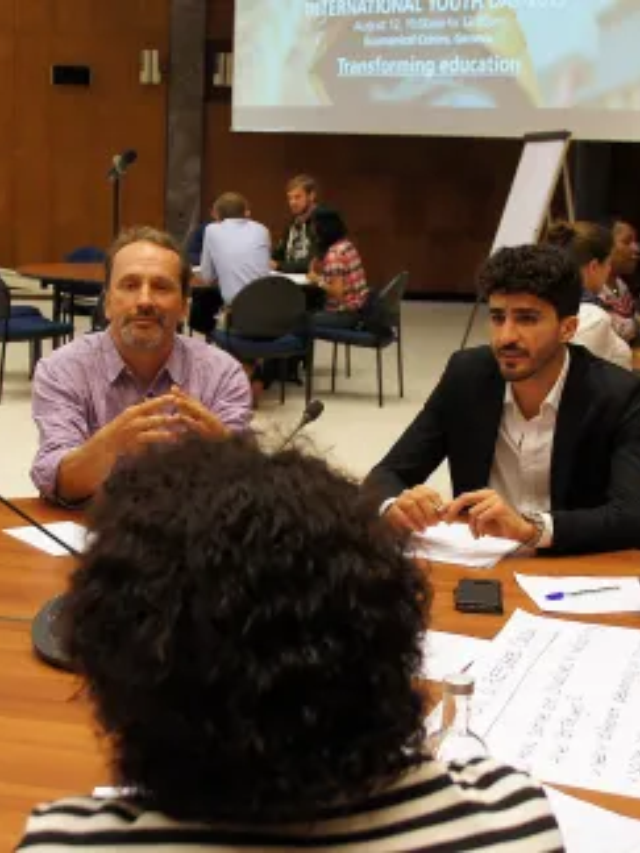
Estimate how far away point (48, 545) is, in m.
2.529
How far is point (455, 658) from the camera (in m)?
1.926
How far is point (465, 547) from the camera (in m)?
2.514
